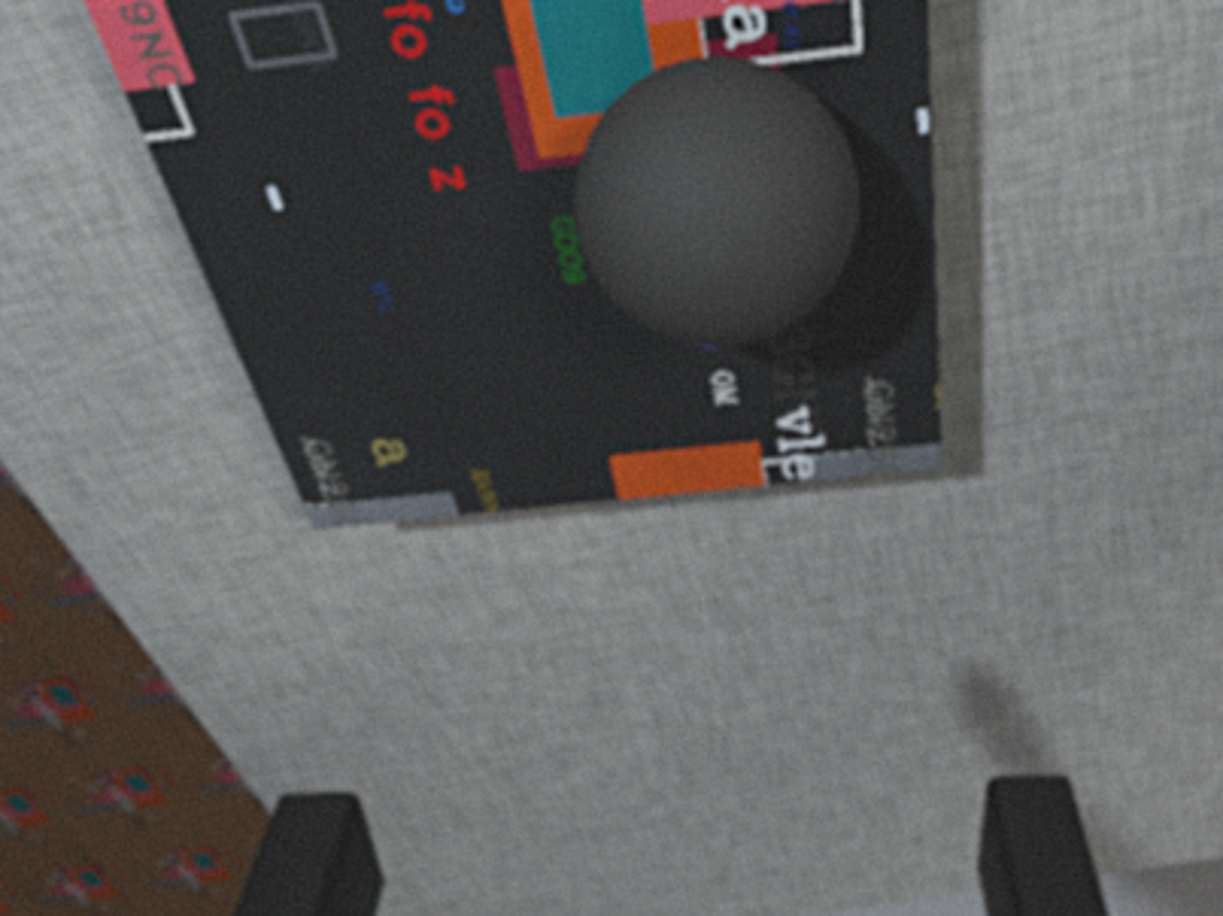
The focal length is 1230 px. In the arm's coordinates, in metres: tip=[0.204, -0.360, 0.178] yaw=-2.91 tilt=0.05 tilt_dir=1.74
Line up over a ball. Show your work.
Ball: at (717, 201)
Going straight down, the gripper lands at: (700, 282)
Offset right in the picture ≈ 0.004 m
Offset up in the picture ≈ 0.014 m
Picture right, in the arm's axes = (cos(yaw), sin(yaw)) = (cos(-2.91), sin(-2.91)) = (-0.973, -0.230)
Picture up, in the arm's axes = (-sin(yaw), cos(yaw)) = (0.230, -0.973)
Move = offset right * picture right + offset up * picture up = 0.004 * (-0.973, -0.230) + 0.014 * (0.230, -0.973) = (-0.001, -0.015) m
Goal = tip + move = (0.204, -0.360) + (-0.001, -0.015) = (0.203, -0.375) m
Length of the move = sqrt((-0.001)^2 + (-0.015)^2) = 0.015 m
Lined up before the move (within 0.02 m)? 0.015 < 0.02, so yes
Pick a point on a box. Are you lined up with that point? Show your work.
Box: at (456, 43)
Going straight down, the gripper lands at: (700, 282)
Offset right in the picture ≈ -0.050 m
Offset up in the picture ≈ 0.026 m
Picture right, in the arm's axes = (cos(yaw), sin(yaw)) = (cos(-2.91), sin(-2.91)) = (-0.973, -0.230)
Picture up, in the arm's axes = (-sin(yaw), cos(yaw)) = (0.230, -0.973)
Move = offset right * picture right + offset up * picture up = -0.050 * (-0.973, -0.230) + 0.026 * (0.230, -0.973) = (0.055, -0.014) m
Goal = tip + move = (0.204, -0.360) + (0.055, -0.014) = (0.259, -0.374) m
Length of the move = sqrt(0.055^2 + (-0.014)^2) = 0.057 m
Lined up (within 0.02 m)? 0.057 >= 0.02, so no
